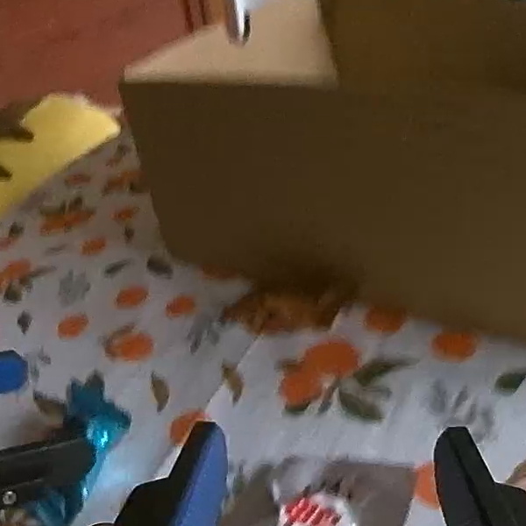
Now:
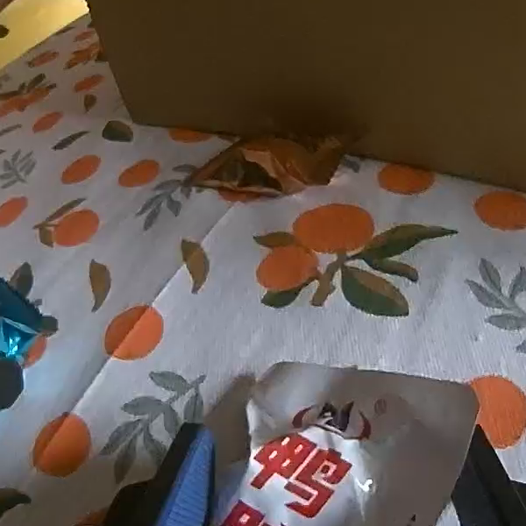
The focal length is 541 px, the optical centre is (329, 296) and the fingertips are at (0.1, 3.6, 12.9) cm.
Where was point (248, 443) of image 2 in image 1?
[276, 505]
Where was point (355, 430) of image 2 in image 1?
[343, 495]
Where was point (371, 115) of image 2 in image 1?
[361, 274]
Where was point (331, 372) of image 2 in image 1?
[328, 461]
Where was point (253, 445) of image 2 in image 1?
[281, 506]
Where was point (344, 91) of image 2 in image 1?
[341, 258]
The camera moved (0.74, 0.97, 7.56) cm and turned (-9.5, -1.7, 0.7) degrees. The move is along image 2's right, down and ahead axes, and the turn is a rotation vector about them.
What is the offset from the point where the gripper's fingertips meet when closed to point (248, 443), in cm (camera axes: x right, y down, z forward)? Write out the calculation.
In image 1: (276, 505)
Lens distortion: significant, but it mostly cancels in the depth
Without the rotation = (276, 505) rotated by (9.5, 1.7, -0.7) degrees = (296, 407)
Shift in x = 296 - 248 = 48 px
Pixels from centre = 296 - 329 = -33 px
Depth = (focal length * move right - pixels from centre * move ahead) / shift = (541 * 0.74 - (-33) * 7.56) / 48 = (400.34 - (-249.48)) / 48 = 649.82 / 48 = 13.5 cm
Right of the camera ~ -2.1 cm
Down from the camera ~ 3.8 cm
From the fingertips = (right, down, depth) - fingertips = (-2.1, 3.8, 13.5) - (0.1, 3.6, 12.9) = (-2.2, 0.2, 0.6) cm
Between the fingers? maybe
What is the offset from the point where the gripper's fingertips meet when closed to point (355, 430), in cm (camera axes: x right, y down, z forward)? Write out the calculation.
In image 1: (343, 495)
Lens distortion: too large to triangulate
Depth ~ 11.0 cm
Right of the camera = (x - centre x) * depth / focal length = (355 - 329) * 11.0 / 541 = 0.5 cm
Down from the camera = (y - centre y) * depth / focal length = (430 - 296) * 11.0 / 541 = 2.7 cm
From the fingertips = (right, down, depth) - fingertips = (0.5, 2.7, 11.0) - (0.1, 3.6, 12.9) = (0.4, -0.9, -1.9) cm
Between the fingers? maybe
